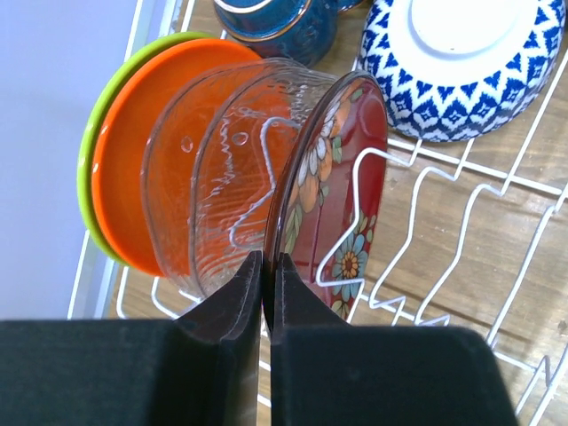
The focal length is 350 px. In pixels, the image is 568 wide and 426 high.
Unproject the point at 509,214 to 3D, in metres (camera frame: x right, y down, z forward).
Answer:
(0.154, -0.002, 0.238)

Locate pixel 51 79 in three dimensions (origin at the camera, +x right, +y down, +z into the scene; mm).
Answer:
(-185, -109, 271)

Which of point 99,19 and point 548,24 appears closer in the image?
point 548,24

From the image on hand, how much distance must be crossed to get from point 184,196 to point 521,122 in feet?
0.74

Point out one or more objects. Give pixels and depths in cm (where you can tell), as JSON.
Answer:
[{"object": "red dish", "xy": [371, 169], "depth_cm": 22.9}, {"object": "glass plates", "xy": [232, 177]}]

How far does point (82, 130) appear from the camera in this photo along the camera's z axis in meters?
0.31

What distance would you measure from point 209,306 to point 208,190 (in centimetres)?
8.4

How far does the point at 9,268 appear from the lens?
29.4cm

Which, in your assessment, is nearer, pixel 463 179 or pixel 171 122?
pixel 171 122

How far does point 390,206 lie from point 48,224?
0.30 meters

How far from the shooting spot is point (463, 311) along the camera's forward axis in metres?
0.25

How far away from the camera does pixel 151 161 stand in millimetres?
162

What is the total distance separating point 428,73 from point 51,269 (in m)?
0.36

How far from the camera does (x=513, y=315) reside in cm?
24.2

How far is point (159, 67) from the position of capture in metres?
0.17

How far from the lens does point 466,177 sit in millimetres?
244

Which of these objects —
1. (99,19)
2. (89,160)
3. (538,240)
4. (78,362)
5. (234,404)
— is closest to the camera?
(78,362)

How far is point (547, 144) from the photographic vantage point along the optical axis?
0.746ft
